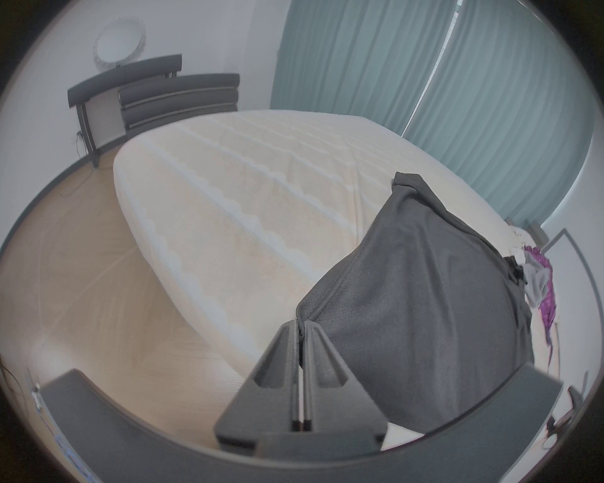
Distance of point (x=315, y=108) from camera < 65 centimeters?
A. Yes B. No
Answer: B
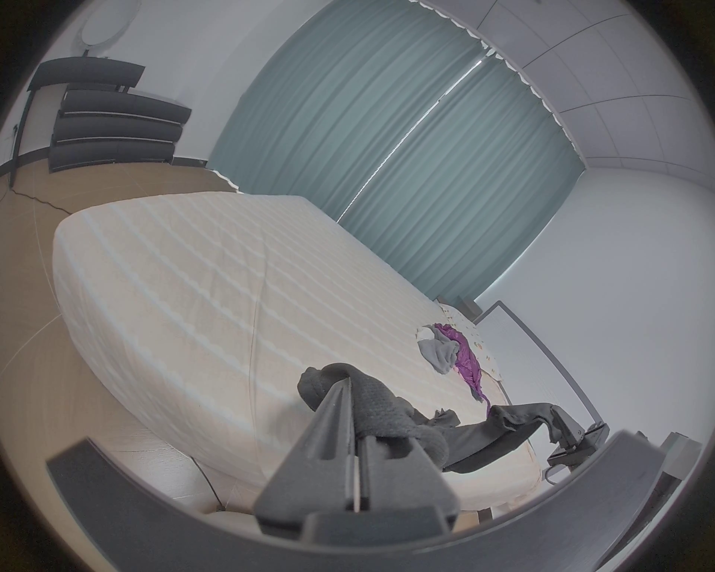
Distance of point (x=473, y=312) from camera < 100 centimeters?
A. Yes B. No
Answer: B
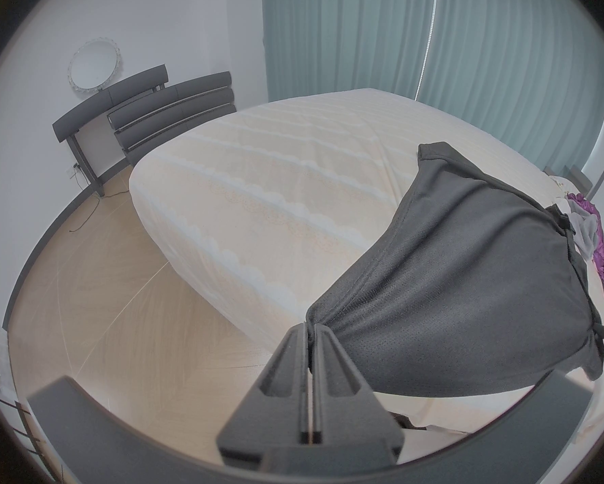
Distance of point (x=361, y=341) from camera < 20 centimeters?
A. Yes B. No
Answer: A
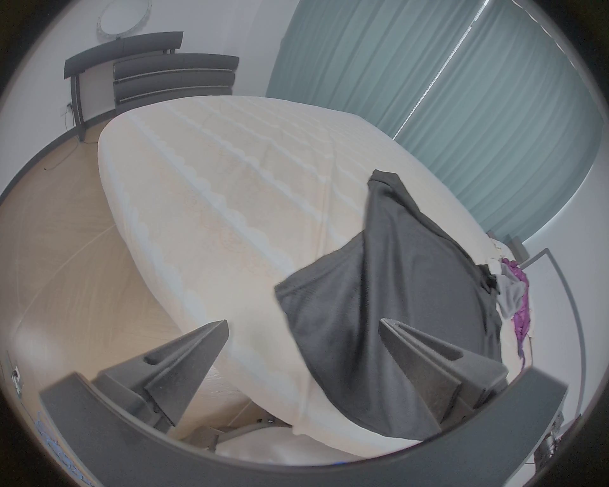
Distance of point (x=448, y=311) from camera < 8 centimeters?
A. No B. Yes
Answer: A
